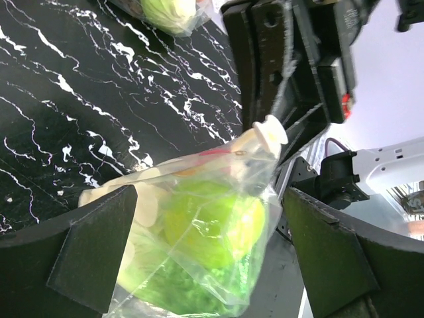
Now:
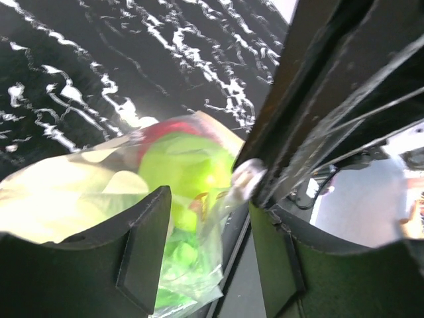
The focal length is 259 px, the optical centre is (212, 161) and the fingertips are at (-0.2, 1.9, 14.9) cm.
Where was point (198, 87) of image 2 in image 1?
[204, 143]
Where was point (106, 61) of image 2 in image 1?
[132, 126]
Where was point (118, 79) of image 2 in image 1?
[140, 139]
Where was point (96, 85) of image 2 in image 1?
[124, 144]
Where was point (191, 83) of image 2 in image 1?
[197, 141]
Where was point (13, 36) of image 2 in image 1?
[68, 112]
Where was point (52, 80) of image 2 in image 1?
[93, 141]
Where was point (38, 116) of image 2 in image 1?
[81, 168]
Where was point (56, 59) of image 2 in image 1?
[96, 126]
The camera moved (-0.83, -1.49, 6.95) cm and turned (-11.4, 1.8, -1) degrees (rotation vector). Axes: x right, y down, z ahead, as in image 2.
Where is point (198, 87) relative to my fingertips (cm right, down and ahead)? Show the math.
Same point in image 1: (204, 143)
Lens distortion: small
Without the rotation = (204, 143) rotated by (11.4, -1.8, 1) degrees = (196, 89)
Disparity in x = 196 − 198 = -2 px, too small to triangulate
Estimated depth ≈ 37.8 cm
Right of the camera = (x − centre x) × depth ÷ focal length = (198 − 212) × 37.8 ÷ 259 = -2.0 cm
Down from the camera = (y − centre y) × depth ÷ focal length = (87 − 161) × 37.8 ÷ 259 = -10.8 cm
Offset = (right, down, depth) − fingertips = (-2.0, -10.8, 37.8) − (-0.2, 1.9, 14.9) = (-1.8, -12.7, 22.9) cm
Is that point where the fingertips would close? no
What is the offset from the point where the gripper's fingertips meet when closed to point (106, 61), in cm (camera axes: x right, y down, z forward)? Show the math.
Same point in image 1: (132, 126)
Lens distortion: small
Without the rotation = (132, 126) rotated by (11.4, -1.8, 1) degrees = (120, 69)
Disparity in x = 120 − 106 = 14 px
Pixels from centre = 120 − 212 = -92 px
Depth = (focal length × move right − pixels from centre × move ahead) ÷ disparity = (259 × (-0.83) − (-92) × 6.95) ÷ 14 = (-214.97 − (-639.4)) ÷ 14 = 424.43 ÷ 14 = 30.3 cm
Right of the camera = (x − centre x) × depth ÷ focal length = (106 − 212) × 30.3 ÷ 259 = -12.4 cm
Down from the camera = (y − centre y) × depth ÷ focal length = (61 − 161) × 30.3 ÷ 259 = -11.7 cm
Offset = (right, down, depth) − fingertips = (-12.4, -11.7, 30.3) − (-0.2, 1.9, 14.9) = (-12.2, -13.6, 15.4) cm
Is that point where the fingertips would close? no
